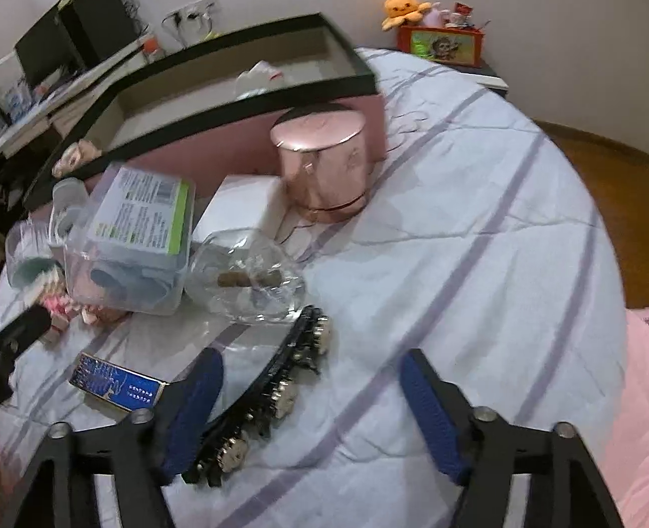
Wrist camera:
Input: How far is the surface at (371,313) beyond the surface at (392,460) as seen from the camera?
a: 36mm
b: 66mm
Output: a
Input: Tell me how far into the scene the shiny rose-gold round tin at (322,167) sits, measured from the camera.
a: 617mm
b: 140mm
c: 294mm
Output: b
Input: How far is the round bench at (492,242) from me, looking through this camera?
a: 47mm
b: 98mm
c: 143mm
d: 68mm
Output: c
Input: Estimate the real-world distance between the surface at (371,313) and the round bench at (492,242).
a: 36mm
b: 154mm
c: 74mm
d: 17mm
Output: c
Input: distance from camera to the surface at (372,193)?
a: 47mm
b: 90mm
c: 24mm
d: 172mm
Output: d
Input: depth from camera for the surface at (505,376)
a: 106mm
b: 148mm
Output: a
